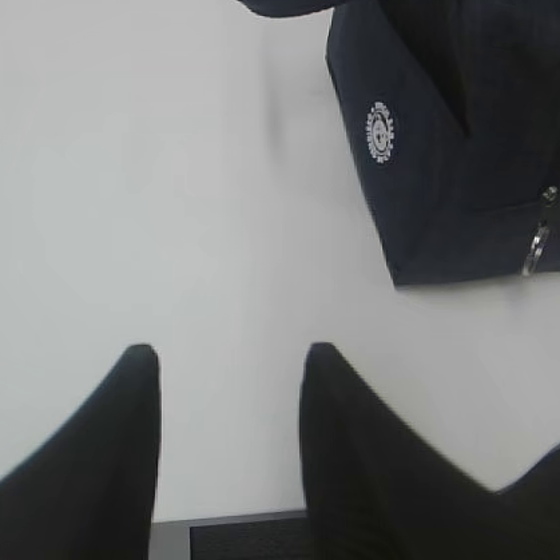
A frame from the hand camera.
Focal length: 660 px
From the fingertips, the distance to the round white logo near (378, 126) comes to 11.5 inches.
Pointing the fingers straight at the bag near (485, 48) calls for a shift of 4.2 inches right and 1.7 inches up.
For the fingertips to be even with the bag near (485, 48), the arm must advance 7.1 inches.
